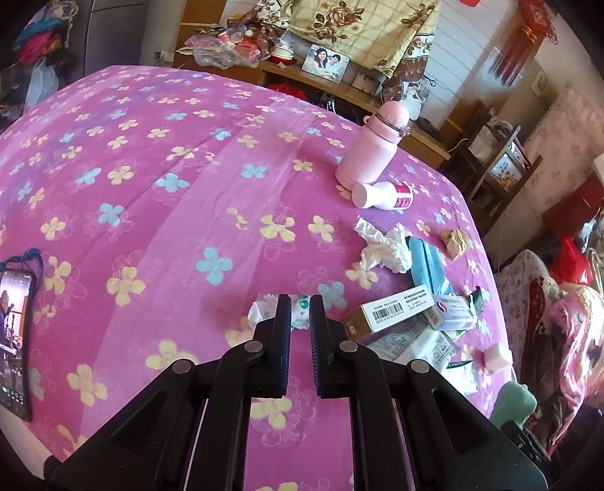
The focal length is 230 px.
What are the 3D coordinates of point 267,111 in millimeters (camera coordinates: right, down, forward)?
(-74, -315, 474)

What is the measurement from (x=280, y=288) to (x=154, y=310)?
126 mm

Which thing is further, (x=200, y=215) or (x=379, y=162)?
(x=379, y=162)

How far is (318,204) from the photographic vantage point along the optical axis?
1.083 ft

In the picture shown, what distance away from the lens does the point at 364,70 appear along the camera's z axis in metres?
1.158

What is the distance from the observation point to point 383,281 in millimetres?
288

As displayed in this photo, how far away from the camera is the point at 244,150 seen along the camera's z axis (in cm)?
35.1

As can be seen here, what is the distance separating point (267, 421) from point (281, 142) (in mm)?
421

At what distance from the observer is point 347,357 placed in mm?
73

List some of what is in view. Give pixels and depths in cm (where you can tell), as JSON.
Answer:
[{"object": "pink bottle", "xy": [368, 151], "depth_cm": 32.0}, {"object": "pink flowered tablecloth", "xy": [159, 227], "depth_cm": 22.2}, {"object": "crumpled white wrapper", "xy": [261, 310], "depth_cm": 18.7}, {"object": "phone", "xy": [13, 340]}, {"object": "crumpled tissue", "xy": [385, 249], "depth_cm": 28.4}]

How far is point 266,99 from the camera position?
1.709 ft

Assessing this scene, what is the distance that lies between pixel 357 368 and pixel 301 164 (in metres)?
0.359

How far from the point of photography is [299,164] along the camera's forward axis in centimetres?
37.6

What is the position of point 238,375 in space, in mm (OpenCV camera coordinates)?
(-19, 40, 62)

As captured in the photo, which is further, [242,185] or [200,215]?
[242,185]

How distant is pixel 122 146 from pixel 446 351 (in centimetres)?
52.9

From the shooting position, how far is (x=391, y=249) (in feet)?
0.913

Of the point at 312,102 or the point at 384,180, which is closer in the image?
the point at 384,180
